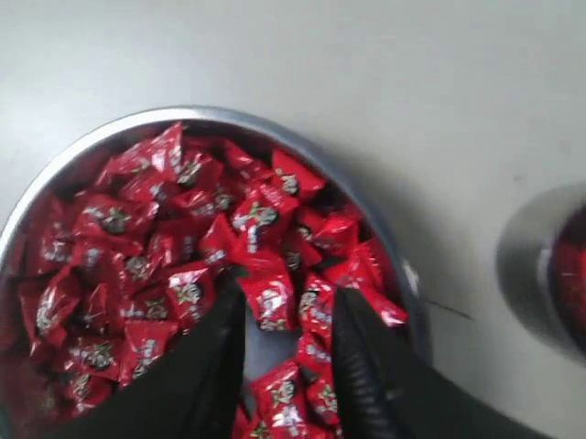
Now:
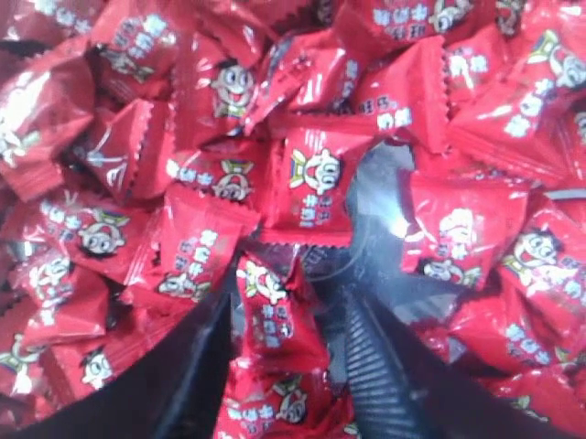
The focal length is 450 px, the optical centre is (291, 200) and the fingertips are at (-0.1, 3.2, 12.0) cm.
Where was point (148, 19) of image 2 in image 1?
[89, 251]
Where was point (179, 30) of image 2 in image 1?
[103, 251]
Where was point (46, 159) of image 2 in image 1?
[58, 325]
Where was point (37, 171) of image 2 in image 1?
[57, 332]
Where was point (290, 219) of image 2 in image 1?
[189, 321]
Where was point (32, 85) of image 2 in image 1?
[50, 292]
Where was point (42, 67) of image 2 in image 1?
[53, 283]
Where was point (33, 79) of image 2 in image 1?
[50, 289]
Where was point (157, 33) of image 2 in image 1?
[95, 255]
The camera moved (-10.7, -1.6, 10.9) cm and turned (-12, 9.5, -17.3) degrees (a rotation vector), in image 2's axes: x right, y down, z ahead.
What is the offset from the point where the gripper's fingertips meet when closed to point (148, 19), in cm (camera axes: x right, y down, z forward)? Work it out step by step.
Same point in image 1: (89, 251)
Lens distortion: small
With the camera's turn undone = (89, 251) rotated by (12, -9.5, 17.3) degrees = (-3, 76)
Parallax in x = -3 - 148 = -151 px
Pixels from centre = -3 - 291 = -294 px
Depth = (focal length · move right - pixels from centre · move ahead) / parallax = (450 · (-10.7) - (-294) · 10.9) / (-151) = (-4815 - (-3204.6)) / (-151) = -1610.4 / (-151) = 10.7 cm
Right of the camera = (x - centre x) · depth / focal length = (148 - 291) · 10.7 / 450 = -3.4 cm
Down from the camera = (y - centre y) · depth / focal length = (19 - 200) · 10.7 / 450 = -4.3 cm
From the fingertips = (right, down, depth) - fingertips = (-3.4, -4.3, 10.7) - (-0.1, 3.2, 12.0) = (-3.3, -7.5, -1.3) cm
Would the fingertips close on that exact spot? no
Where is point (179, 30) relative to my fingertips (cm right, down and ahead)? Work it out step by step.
Same point in image 1: (103, 251)
Lens distortion: small
With the camera's turn undone = (103, 251) rotated by (12, -9.5, 17.3) degrees = (13, 81)
Parallax in x = 13 - 179 = -166 px
Pixels from centre = 13 - 291 = -278 px
Depth = (focal length · move right - pixels from centre · move ahead) / parallax = (450 · (-10.7) - (-278) · 10.9) / (-166) = (-4815 - (-3030.2)) / (-166) = -1784.8 / (-166) = 10.8 cm
Right of the camera = (x - centre x) · depth / focal length = (179 - 291) · 10.8 / 450 = -2.7 cm
Down from the camera = (y - centre y) · depth / focal length = (30 - 200) · 10.8 / 450 = -4.1 cm
From the fingertips = (right, down, depth) - fingertips = (-2.7, -4.1, 10.8) - (-0.1, 3.2, 12.0) = (-2.6, -7.3, -1.2) cm
Would the fingertips close on that exact spot? no
